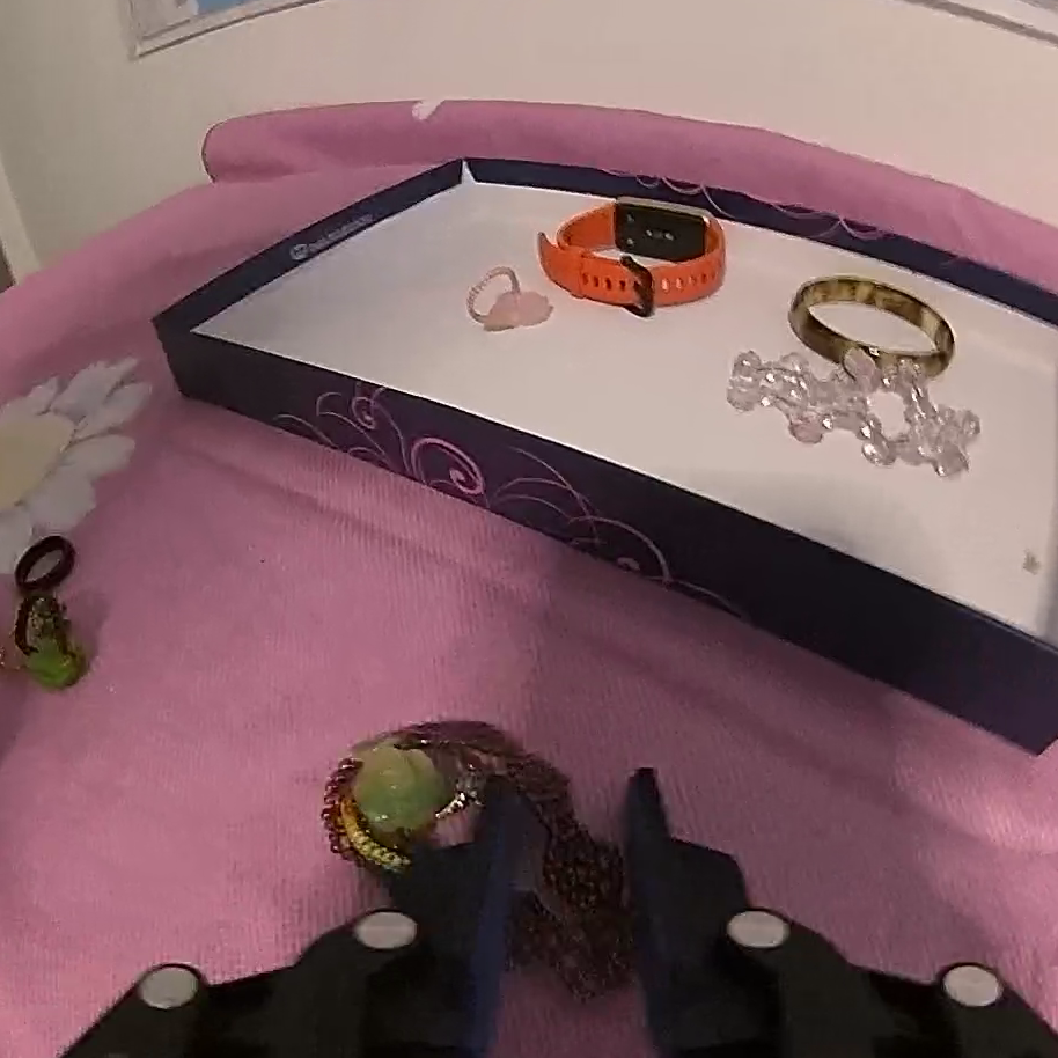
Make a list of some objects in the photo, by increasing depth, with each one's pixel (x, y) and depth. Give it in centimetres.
1. brown bangle bracelet: [577, 920]; 11.2 cm
2. brown bangle bracelet: [827, 343]; 21.1 cm
3. orange smartwatch: [639, 257]; 26.8 cm

